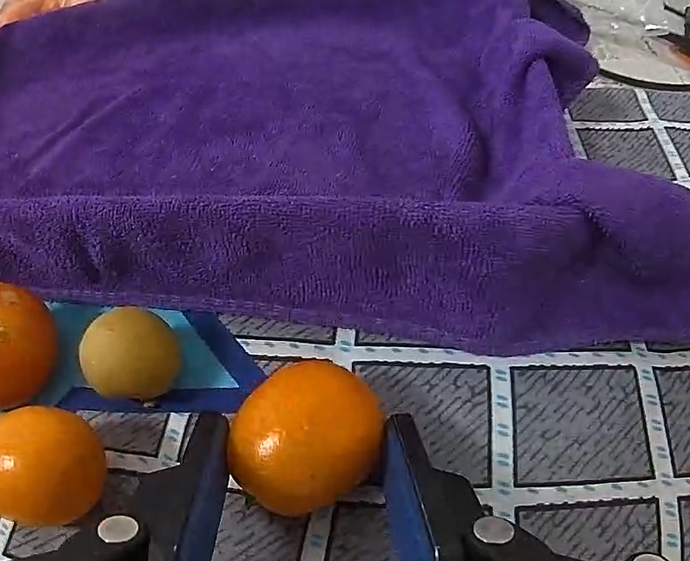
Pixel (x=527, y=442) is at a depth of 0.126 m.
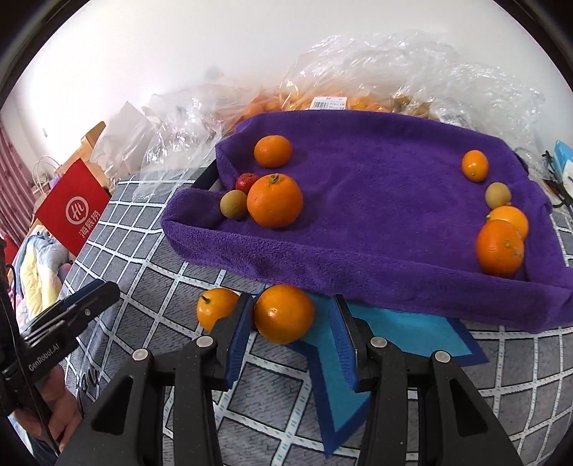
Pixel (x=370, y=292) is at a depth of 0.117 m.
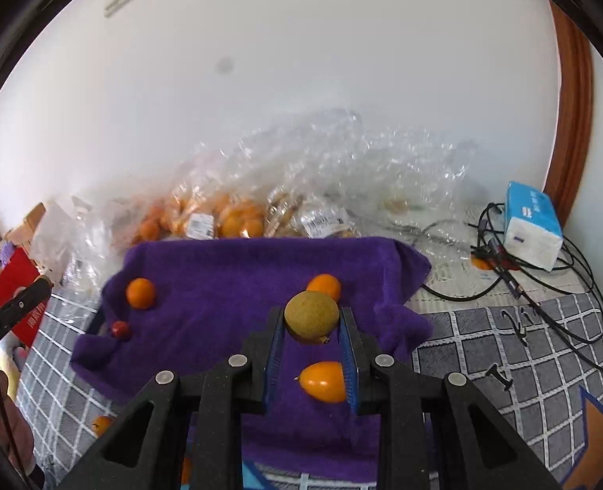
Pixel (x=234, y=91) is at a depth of 0.287 m.
